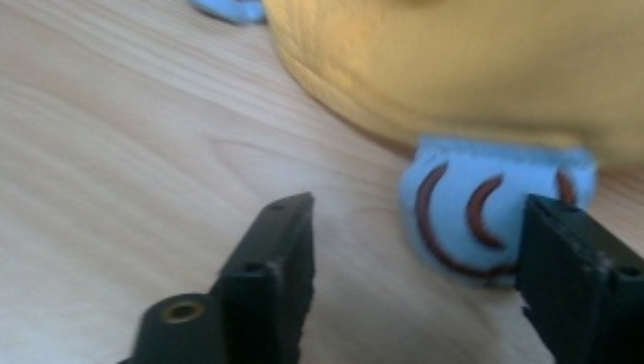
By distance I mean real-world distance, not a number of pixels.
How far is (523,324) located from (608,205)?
0.047 m

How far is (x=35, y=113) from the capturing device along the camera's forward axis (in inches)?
5.89

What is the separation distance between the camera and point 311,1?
0.460 feet

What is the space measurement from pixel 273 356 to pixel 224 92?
0.100m

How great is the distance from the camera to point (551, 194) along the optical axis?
0.091m

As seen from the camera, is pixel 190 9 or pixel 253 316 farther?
pixel 190 9

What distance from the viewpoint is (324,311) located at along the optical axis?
0.379 ft

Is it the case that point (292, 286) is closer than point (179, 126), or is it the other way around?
point (292, 286)

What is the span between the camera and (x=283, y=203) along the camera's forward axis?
0.318 ft

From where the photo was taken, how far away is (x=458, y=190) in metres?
0.104

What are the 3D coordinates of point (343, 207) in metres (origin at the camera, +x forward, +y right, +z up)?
(0.130, 0.006, -0.007)

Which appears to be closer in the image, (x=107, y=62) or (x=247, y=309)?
(x=247, y=309)

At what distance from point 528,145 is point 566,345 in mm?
41

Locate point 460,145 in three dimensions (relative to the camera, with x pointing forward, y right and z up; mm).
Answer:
(116, 35, 9)

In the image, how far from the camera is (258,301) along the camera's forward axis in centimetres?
7.0

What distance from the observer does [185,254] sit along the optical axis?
4.91 inches

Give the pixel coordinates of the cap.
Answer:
[560,41]

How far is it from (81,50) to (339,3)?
8.8 centimetres
